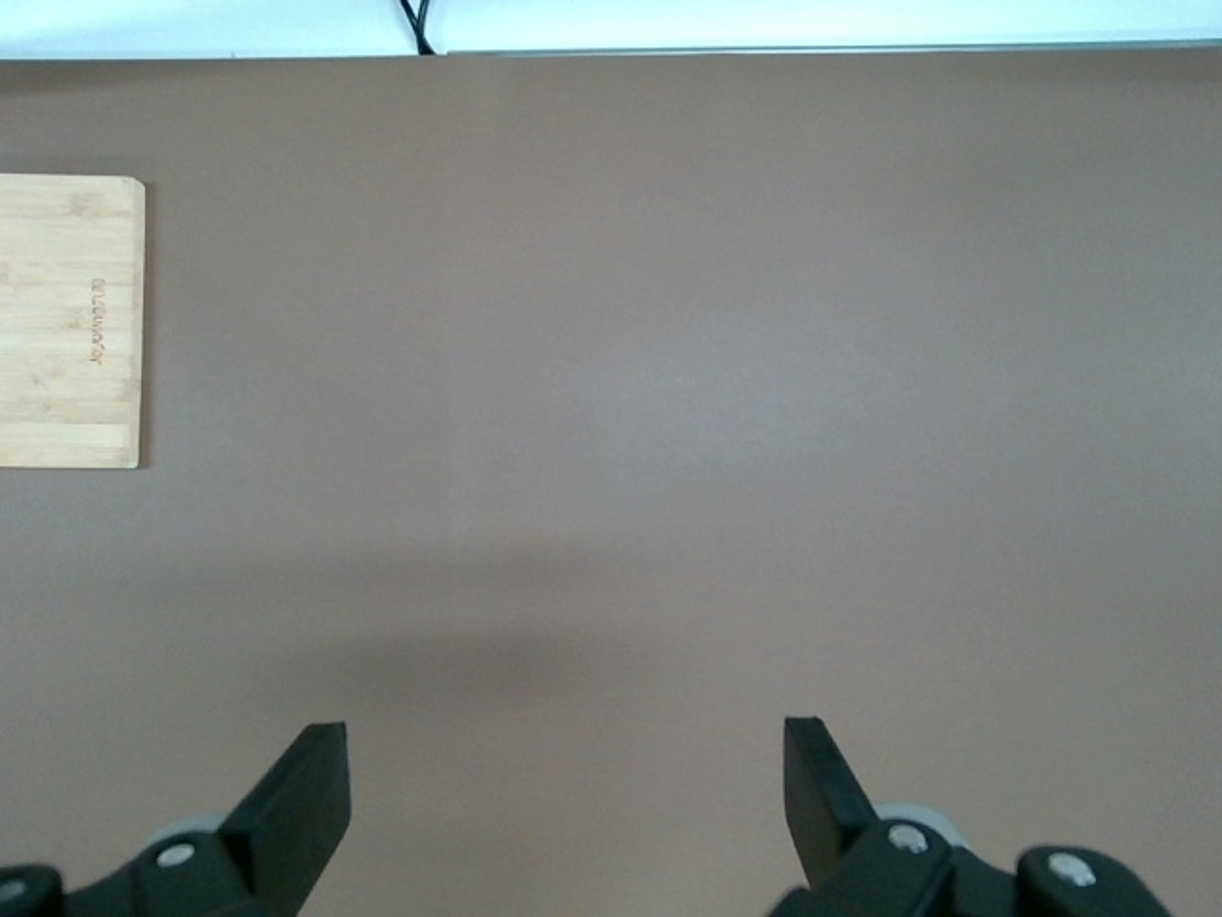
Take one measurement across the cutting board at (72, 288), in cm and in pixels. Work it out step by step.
True span ≈ 23.9 cm
Edges: (72, 176), (72, 467)
Span in the image = 467 - 176 = 291 px
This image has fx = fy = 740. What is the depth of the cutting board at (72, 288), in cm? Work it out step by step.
Distance = focal length × true span / span in the image = 740 × 23.9 / 291 = 60.8 cm
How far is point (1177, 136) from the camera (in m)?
0.614
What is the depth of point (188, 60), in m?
0.616
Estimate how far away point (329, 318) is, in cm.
61.4
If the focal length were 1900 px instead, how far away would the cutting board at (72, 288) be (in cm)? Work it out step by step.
Distance = focal length × true span / span in the image = 1900 × 23.9 / 291 = 156.0 cm
